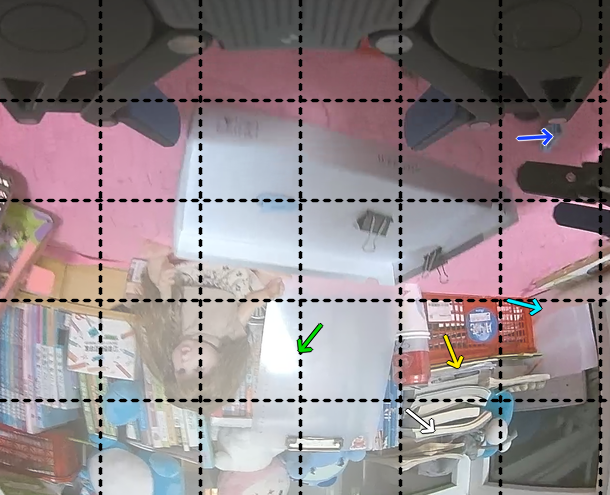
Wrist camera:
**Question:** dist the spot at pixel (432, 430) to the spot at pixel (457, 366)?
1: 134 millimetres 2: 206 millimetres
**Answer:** 1: 134 millimetres

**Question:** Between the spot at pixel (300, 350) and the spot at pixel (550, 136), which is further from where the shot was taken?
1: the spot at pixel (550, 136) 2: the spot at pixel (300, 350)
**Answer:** 2: the spot at pixel (300, 350)

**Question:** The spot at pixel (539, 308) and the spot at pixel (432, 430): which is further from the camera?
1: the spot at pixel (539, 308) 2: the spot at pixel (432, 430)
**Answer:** 1: the spot at pixel (539, 308)

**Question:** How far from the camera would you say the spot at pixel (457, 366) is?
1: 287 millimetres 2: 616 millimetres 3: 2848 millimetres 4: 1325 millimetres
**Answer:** 2: 616 millimetres

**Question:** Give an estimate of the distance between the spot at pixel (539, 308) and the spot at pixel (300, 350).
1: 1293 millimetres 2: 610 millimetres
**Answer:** 2: 610 millimetres

